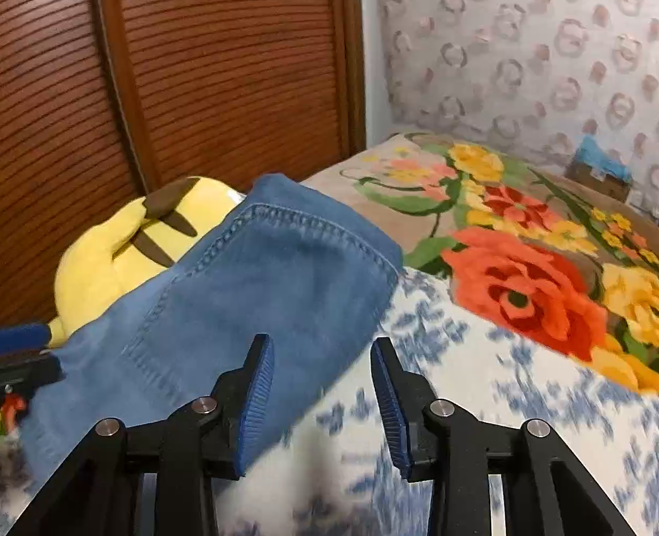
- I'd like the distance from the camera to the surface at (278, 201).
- 8.7 inches
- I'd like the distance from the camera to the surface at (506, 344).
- 8.1 inches
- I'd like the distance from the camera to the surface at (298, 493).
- 5.9 inches
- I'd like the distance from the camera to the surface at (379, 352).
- 4.4 inches
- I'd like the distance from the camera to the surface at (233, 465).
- 2.5 inches
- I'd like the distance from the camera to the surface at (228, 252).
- 8.5 inches
